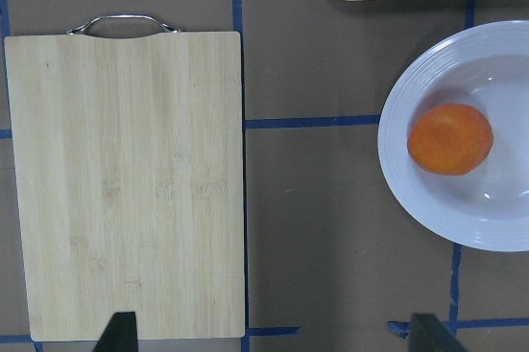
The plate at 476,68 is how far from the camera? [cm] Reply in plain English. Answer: The range from the camera to the plate at 476,68 is 45.1 cm.
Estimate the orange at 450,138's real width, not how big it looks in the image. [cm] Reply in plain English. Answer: The real width of the orange at 450,138 is roughly 8.4 cm.
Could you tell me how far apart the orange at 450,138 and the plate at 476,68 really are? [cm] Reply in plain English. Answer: The segment joining the orange at 450,138 and the plate at 476,68 has a length of 8.2 cm.
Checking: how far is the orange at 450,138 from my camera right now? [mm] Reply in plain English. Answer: Relative to the camera, the orange at 450,138 sits at a depth of 435 mm.
